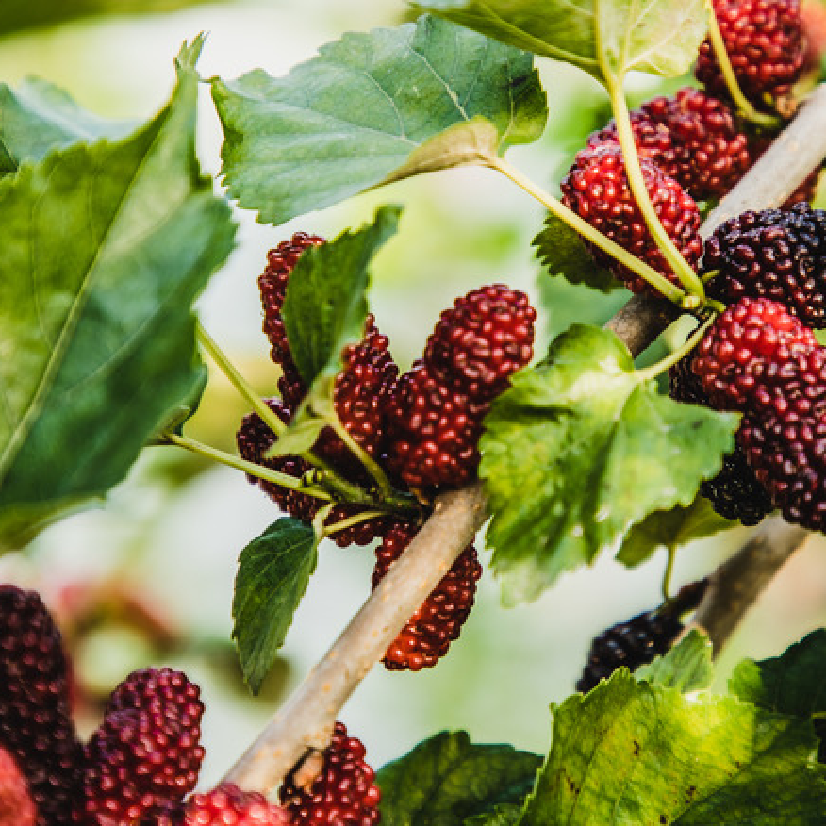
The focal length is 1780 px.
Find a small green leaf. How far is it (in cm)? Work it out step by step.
Location: (374, 115)
Endpoints: (223, 153), (536, 74)
Size in pixels = √((536 − 223)² + (153 − 74)²) = 323 px
True size ≈ 3.6 cm
Distance from the camera = focal length × true size ÷ size in pixels = 1780 × 3.6 ÷ 323 = 19.8 cm
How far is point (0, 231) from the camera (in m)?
0.160
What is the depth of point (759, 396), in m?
0.177
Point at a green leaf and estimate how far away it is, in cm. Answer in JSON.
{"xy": [2, 370], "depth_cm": 15.9}
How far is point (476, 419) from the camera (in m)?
0.176
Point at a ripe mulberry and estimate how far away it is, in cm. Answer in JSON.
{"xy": [787, 412], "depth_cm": 17.5}
